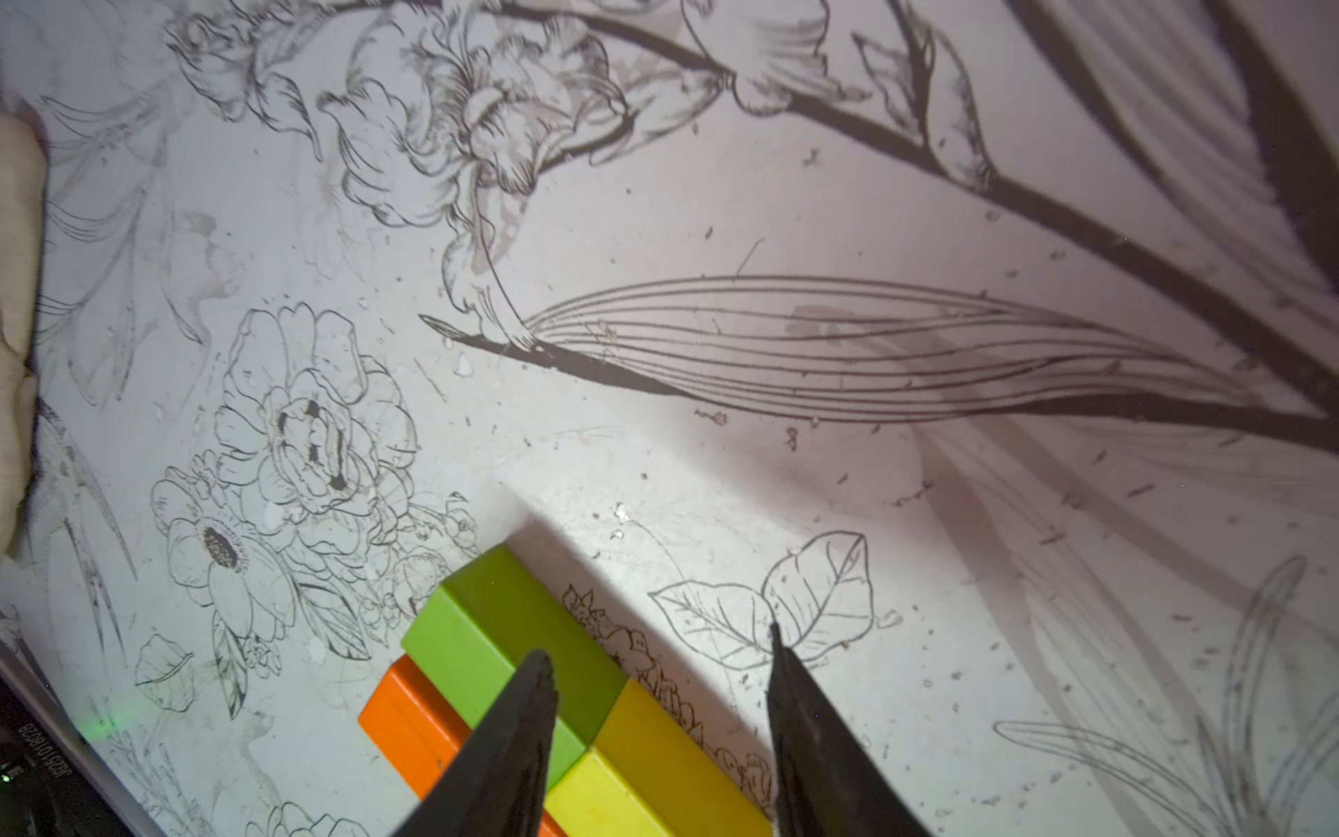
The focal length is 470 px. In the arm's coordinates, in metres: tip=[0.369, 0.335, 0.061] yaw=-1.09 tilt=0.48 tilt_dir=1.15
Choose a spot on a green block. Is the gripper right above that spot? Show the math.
Green block: at (490, 614)
Where the gripper would land: (711, 574)
Offset right in the image ~ -0.062 m
Offset up in the image ~ -0.011 m
Image right, in the arm's axes = (cos(yaw), sin(yaw)) = (cos(-1.09), sin(-1.09)) = (0.462, -0.887)
Image up, in the arm's axes = (-sin(yaw), cos(yaw)) = (0.887, 0.462)
Move = offset right * image right + offset up * image up = -0.062 * (0.462, -0.887) + (-0.011) * (0.887, 0.462) = (-0.038, 0.050) m
Target = tip + move = (0.369, 0.335) + (-0.038, 0.050) = (0.331, 0.385) m
Length of the move = sqrt((-0.038)**2 + 0.050**2) = 0.063 m
Lined up (within 0.02 m)? 0.063 >= 0.02, so no
